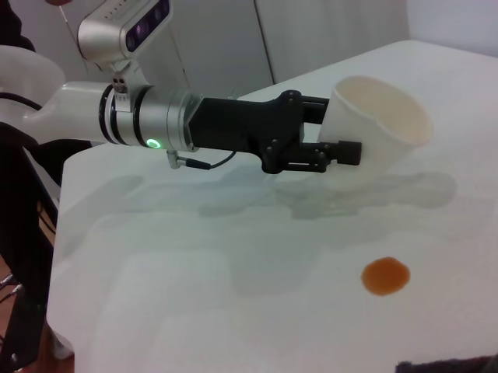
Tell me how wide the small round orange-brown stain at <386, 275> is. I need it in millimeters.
Roughly 34 mm
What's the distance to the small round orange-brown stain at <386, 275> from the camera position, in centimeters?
Roughly 33.3 cm
